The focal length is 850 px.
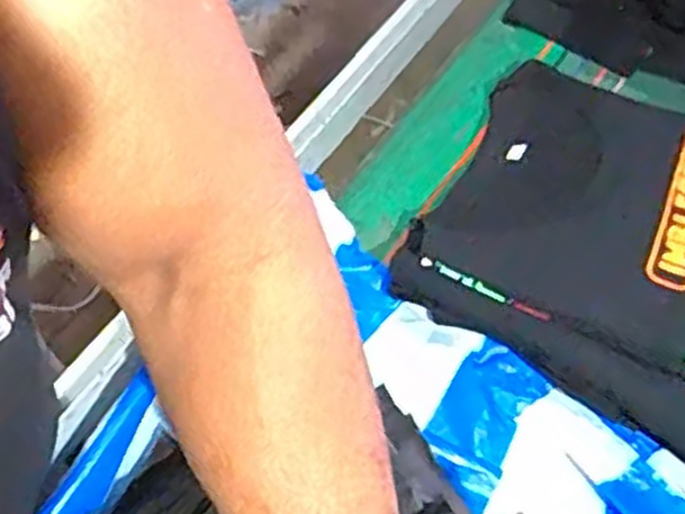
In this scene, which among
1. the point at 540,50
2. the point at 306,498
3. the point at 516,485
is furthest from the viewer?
the point at 540,50

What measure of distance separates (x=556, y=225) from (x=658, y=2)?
0.699ft

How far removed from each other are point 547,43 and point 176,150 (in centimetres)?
48.3

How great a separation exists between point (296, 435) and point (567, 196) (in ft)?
1.056

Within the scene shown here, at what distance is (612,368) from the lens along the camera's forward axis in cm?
50.5

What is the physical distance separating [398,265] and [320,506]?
0.746ft

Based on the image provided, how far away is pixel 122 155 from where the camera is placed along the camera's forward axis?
0.906 ft

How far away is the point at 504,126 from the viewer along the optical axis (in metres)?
0.630

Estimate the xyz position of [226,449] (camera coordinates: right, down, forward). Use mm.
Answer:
(-47, 78, 335)

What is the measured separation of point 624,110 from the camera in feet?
2.110

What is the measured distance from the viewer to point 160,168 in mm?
286

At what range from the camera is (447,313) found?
0.541 metres

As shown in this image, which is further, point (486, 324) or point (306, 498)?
point (486, 324)

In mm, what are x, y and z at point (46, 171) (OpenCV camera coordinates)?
(-97, -28, 274)

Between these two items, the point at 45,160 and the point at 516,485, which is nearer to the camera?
the point at 45,160

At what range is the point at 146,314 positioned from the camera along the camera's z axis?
1.173 ft

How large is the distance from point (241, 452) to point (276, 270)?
7.5 cm

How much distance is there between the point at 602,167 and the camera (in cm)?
60.5

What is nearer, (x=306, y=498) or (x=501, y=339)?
(x=306, y=498)

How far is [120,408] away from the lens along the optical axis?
0.443 meters

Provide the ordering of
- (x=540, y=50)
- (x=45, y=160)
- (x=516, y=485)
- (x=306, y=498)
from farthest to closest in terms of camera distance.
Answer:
(x=540, y=50) > (x=516, y=485) > (x=306, y=498) > (x=45, y=160)

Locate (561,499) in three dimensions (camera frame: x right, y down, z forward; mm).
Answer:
(127, 142, 496)

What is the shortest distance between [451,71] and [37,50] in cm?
47.9
